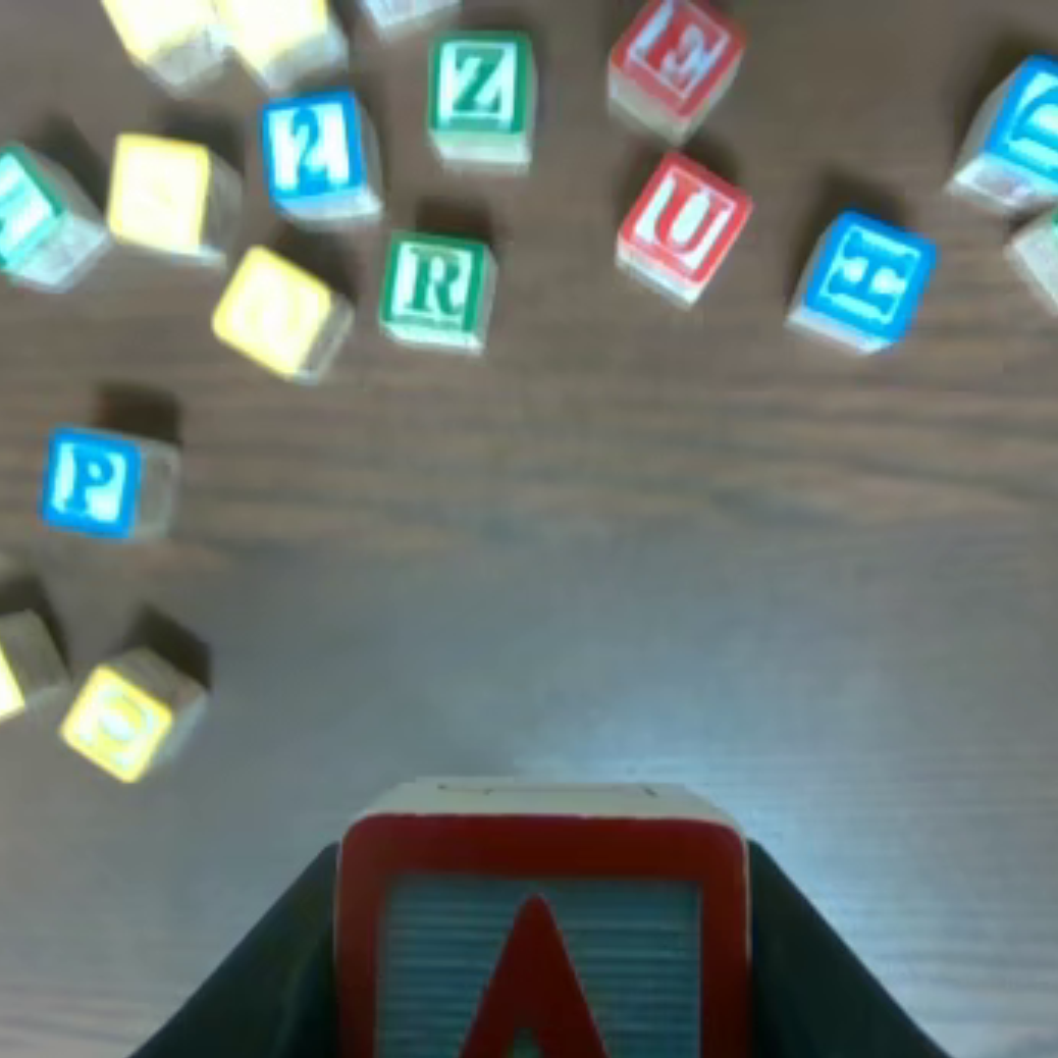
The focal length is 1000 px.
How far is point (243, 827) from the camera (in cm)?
35.7
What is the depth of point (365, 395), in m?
0.338
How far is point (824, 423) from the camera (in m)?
0.324
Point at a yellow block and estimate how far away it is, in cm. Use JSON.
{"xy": [273, 310], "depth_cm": 30.7}
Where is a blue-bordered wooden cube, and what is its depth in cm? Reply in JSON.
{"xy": [869, 270], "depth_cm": 28.9}
